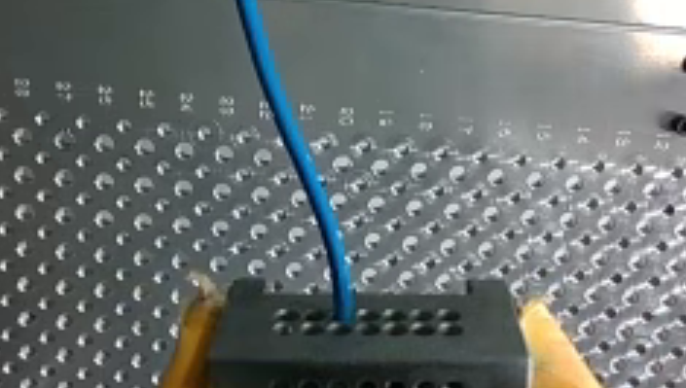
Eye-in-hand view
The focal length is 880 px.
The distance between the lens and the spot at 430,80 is 0.43 metres.
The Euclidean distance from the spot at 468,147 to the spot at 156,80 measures 0.16 metres.
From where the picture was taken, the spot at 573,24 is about 0.43 metres away.
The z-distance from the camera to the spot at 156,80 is 0.43 metres.
